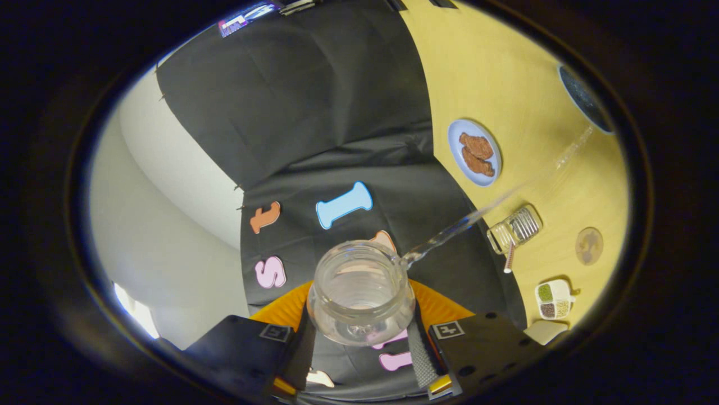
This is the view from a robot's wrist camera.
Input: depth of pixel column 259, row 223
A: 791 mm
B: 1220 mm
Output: B
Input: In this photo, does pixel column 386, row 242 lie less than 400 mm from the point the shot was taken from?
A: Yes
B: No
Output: B
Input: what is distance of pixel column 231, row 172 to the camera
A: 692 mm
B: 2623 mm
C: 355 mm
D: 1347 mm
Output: D
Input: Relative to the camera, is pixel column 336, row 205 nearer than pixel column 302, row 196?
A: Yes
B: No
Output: A
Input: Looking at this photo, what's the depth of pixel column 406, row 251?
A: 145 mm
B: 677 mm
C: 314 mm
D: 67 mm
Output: B
